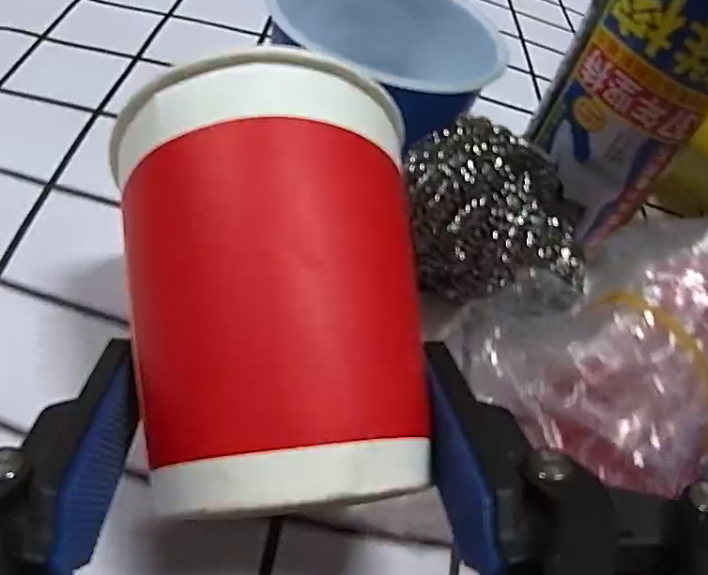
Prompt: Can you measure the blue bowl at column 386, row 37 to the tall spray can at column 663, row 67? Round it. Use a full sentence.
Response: The real-world distance between the blue bowl at column 386, row 37 and the tall spray can at column 663, row 67 is approximately 11 cm.

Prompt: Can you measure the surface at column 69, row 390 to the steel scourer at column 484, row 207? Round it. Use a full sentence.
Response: The real-world distance between the surface at column 69, row 390 and the steel scourer at column 484, row 207 is approximately 12 cm.

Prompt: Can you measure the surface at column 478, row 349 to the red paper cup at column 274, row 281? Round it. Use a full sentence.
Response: The real-world distance between the surface at column 478, row 349 and the red paper cup at column 274, row 281 is approximately 6 cm.

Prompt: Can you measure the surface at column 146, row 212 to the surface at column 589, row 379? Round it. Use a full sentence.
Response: The real-world distance between the surface at column 146, row 212 and the surface at column 589, row 379 is approximately 10 cm.

